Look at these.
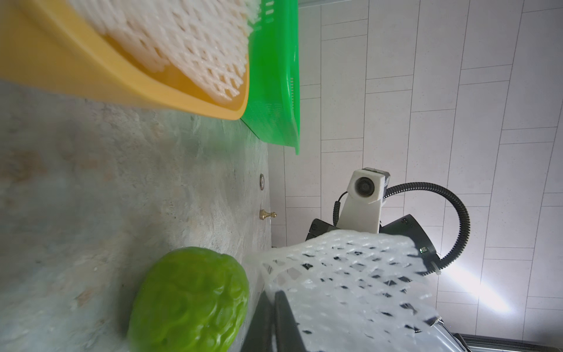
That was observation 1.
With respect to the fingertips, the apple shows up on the left side of the frame.
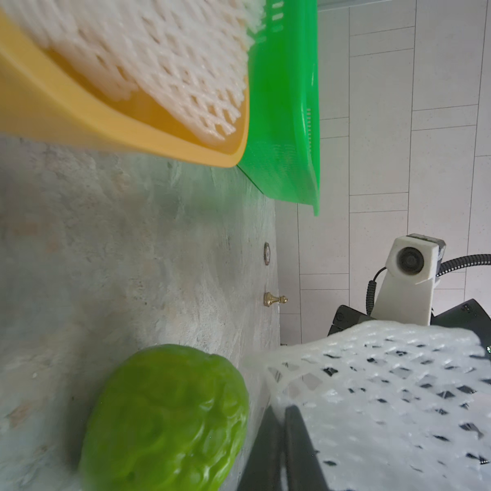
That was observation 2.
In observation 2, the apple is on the left.
